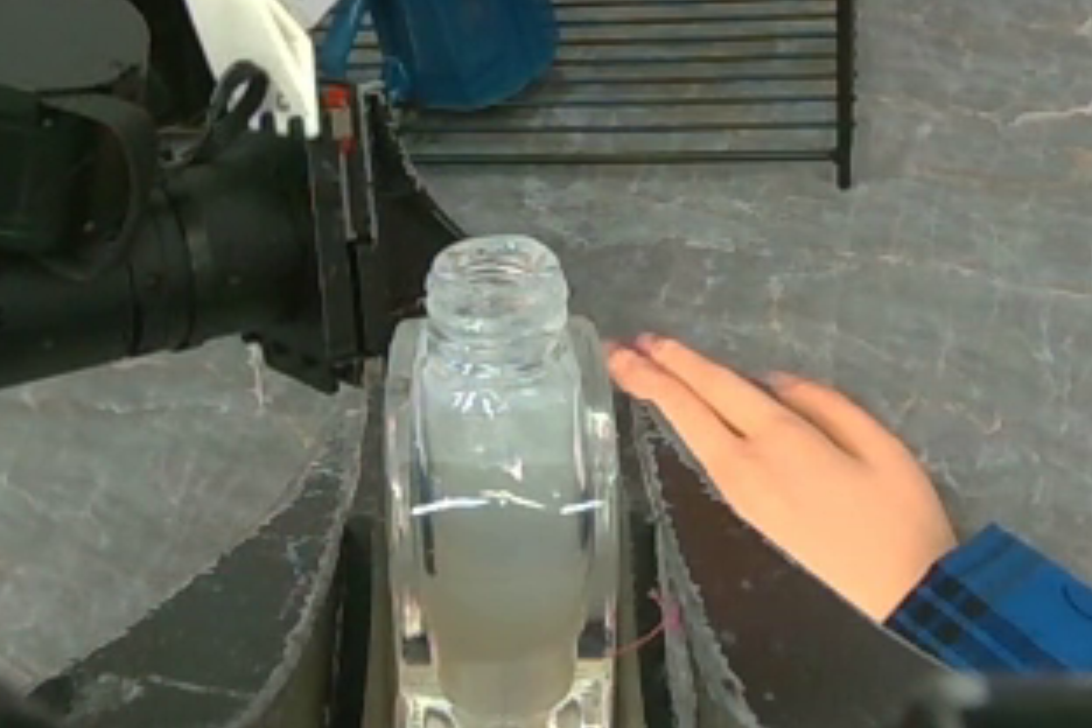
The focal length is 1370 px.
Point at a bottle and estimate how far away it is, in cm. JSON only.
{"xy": [495, 386], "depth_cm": 12.3}
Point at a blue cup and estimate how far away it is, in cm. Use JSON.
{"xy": [456, 1], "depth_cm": 58.9}
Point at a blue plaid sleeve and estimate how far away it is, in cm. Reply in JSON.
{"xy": [995, 607], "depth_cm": 40.4}
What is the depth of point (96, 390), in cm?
58.1
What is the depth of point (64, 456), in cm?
56.2
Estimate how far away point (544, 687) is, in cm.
12.8
